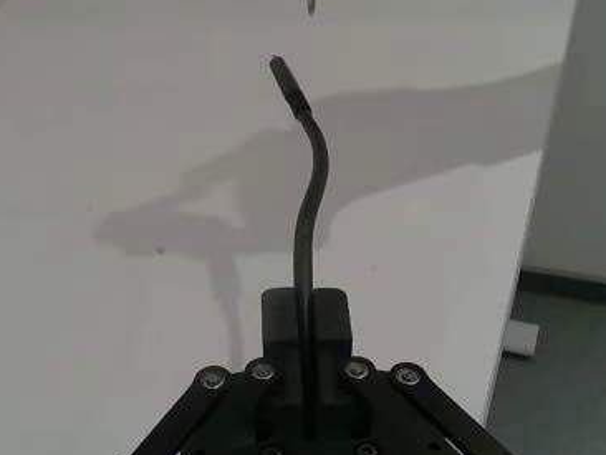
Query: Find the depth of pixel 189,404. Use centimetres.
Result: 14.0
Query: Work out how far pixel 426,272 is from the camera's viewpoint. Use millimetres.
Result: 309
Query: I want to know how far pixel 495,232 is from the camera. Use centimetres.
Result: 32.3
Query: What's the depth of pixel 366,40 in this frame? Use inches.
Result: 17.7
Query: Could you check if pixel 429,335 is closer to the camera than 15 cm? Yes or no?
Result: no
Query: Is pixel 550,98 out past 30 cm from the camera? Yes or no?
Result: yes
